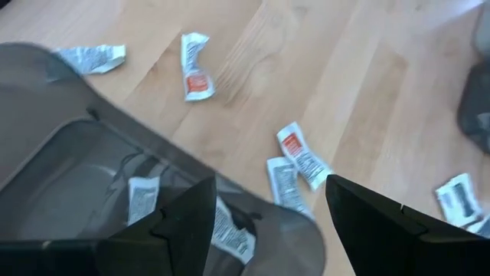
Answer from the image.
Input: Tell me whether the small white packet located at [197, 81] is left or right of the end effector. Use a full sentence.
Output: Aligning the TCP with the small white packet located at [197, 81] requires a shift to the left.
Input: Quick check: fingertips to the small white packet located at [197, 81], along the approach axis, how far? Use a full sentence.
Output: The gripper's remaining advance to be level with the small white packet located at [197, 81] is 12.4 centimetres.
